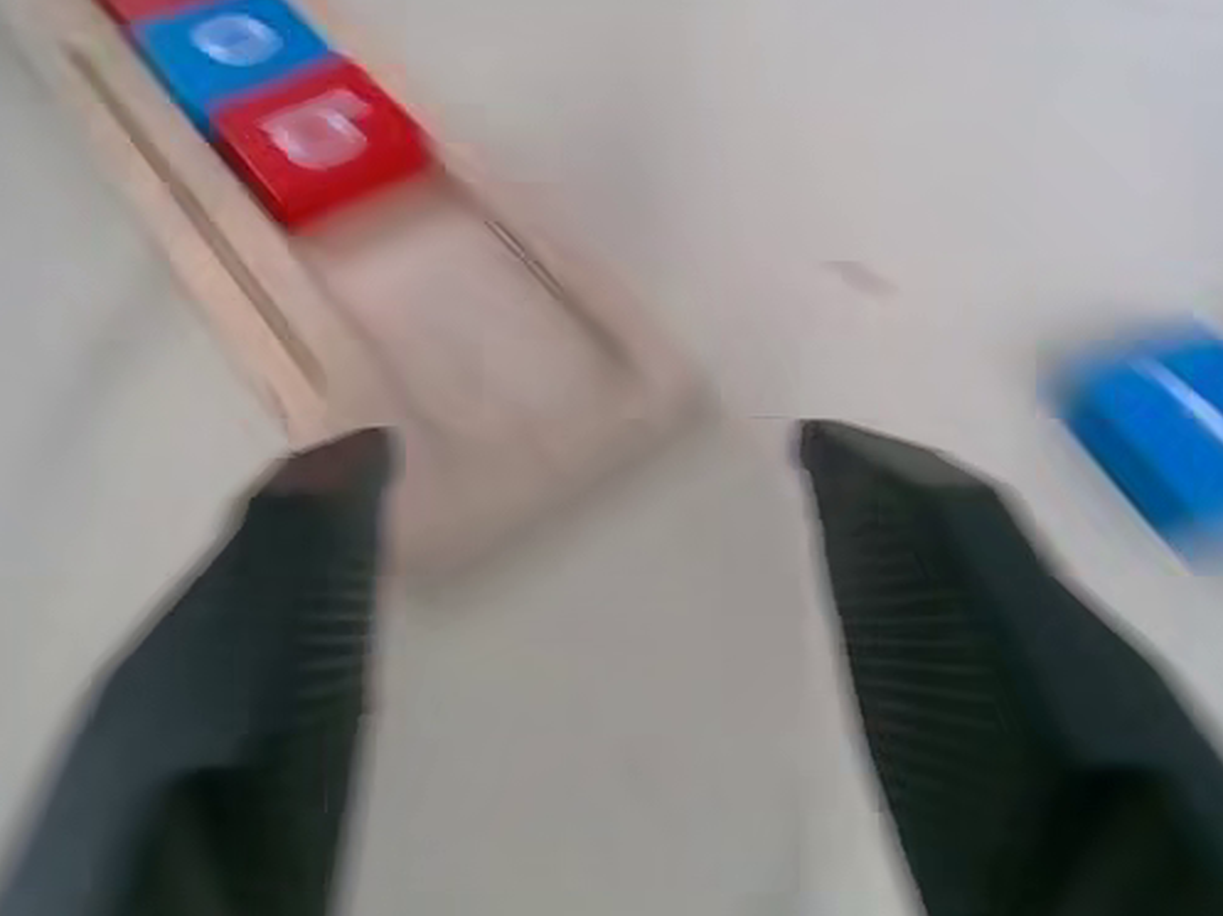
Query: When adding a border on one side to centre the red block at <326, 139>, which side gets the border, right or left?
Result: left
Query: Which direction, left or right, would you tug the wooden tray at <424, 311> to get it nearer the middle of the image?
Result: right
